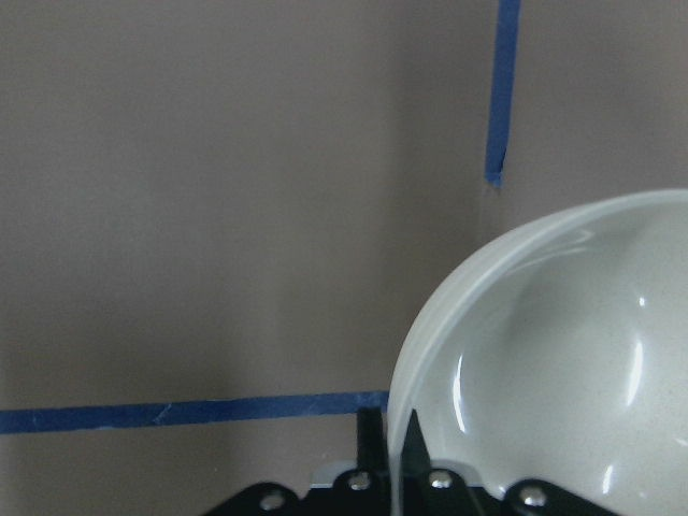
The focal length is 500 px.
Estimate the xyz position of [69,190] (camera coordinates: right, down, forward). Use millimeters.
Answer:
(-105, -25, 186)

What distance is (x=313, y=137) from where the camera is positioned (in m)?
0.20

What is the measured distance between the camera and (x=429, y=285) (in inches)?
8.58

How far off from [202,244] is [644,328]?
0.656 feet

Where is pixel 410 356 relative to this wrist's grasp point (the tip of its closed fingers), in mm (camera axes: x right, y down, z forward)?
(13, -18, 42)

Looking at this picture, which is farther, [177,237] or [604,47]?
[604,47]

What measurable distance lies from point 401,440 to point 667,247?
6.98 inches

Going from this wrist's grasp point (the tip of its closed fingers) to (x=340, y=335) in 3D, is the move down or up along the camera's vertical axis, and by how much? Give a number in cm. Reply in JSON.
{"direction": "up", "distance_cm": 2.4}

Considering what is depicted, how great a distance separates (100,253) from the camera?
7.53 inches

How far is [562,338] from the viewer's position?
0.712ft

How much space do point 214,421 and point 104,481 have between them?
0.05 metres

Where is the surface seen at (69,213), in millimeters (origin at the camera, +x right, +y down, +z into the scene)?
(-105, -16, 187)

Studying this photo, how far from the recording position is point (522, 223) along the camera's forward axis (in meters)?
0.22

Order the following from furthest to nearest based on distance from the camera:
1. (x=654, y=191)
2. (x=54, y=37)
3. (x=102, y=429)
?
(x=654, y=191)
(x=102, y=429)
(x=54, y=37)

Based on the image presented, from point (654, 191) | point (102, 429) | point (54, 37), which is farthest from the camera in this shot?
point (654, 191)

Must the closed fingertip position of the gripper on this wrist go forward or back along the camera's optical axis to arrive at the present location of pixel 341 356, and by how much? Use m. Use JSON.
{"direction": "forward", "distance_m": 0.055}

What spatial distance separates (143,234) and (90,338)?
0.05m

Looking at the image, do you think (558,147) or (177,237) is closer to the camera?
(177,237)

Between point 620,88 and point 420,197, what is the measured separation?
10.4cm

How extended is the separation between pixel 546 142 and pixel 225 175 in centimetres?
13.9

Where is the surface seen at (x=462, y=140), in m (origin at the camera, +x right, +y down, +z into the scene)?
(0.048, -0.050, 0.211)

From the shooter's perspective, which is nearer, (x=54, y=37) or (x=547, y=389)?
(x=54, y=37)

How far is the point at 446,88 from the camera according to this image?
206mm

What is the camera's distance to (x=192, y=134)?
7.52 inches

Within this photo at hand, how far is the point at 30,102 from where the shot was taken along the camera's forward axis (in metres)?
0.18

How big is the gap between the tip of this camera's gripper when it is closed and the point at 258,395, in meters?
0.07

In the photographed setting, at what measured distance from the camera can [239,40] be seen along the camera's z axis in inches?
7.43
